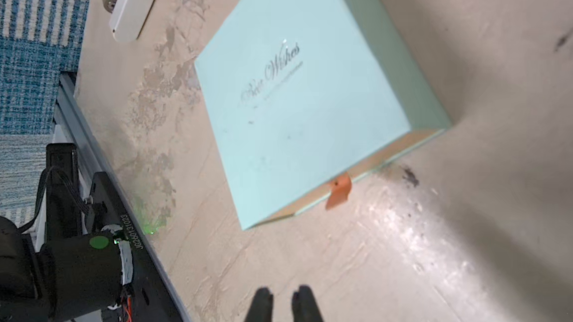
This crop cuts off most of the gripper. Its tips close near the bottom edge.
The Euclidean distance from the gripper fingertips to the mint-green jewelry box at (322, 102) is 6 centimeters.
